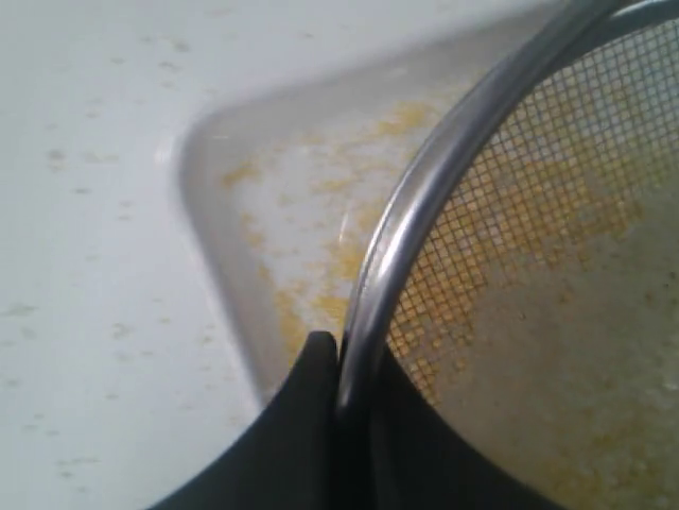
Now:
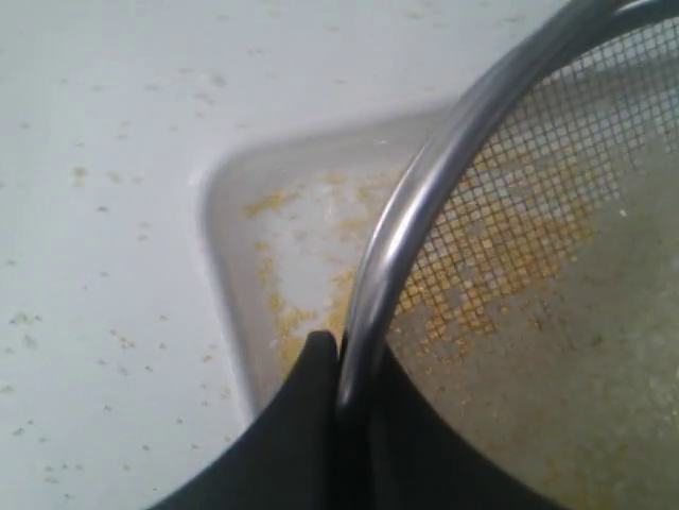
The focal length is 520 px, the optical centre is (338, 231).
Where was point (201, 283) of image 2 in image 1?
[188, 262]
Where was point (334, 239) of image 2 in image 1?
[320, 202]
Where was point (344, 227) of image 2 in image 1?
[329, 188]
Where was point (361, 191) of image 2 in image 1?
[343, 147]
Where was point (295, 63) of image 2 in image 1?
[258, 19]
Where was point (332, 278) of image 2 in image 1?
[323, 244]
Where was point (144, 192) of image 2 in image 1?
[120, 174]
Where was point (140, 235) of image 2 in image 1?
[121, 218]
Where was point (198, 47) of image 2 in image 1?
[157, 16]
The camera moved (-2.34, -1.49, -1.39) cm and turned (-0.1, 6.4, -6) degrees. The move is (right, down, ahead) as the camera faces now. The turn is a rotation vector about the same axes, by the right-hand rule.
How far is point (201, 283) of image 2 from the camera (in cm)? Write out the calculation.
Same point in image 1: (188, 262)
Lens distortion: small
With the camera's turn undone = (188, 262) rotated by (0.1, -6.4, 6) degrees = (120, 243)
Disparity in x = 120 - 201 = -81 px
Pixels from centre = 120 - 338 = -218 px
Depth = (focal length * move right - pixels from centre * move ahead) / disparity = (520 * (-2.34) - (-218) * (-1.39)) / (-81) = (-1216.8 - 303.02) / (-81) = -1519.82 / (-81) = 18.8 cm
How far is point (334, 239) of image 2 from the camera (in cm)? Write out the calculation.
Same point in image 1: (320, 202)
Lens distortion: small
With the camera's turn undone = (320, 202) rotated by (0.1, -6.4, 6) degrees = (265, 196)
Disparity in x = 265 - 334 = -69 px
Pixels from centre = 265 - 338 = -73 px
Depth = (focal length * move right - pixels from centre * move ahead) / disparity = (520 * (-2.34) - (-73) * (-1.39)) / (-69) = (-1216.8 - 101.47) / (-69) = -1318.27 / (-69) = 19.1 cm
